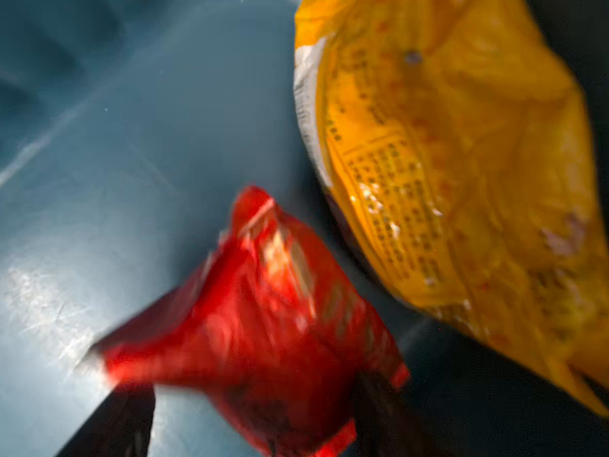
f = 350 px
The horizontal direction the orange-yellow bag at (442,106) must move in the image to reach the red bag at (267,332) is left.
The answer for where the red bag at (267,332) is vertically in the image relative to the orange-yellow bag at (442,106) is down.
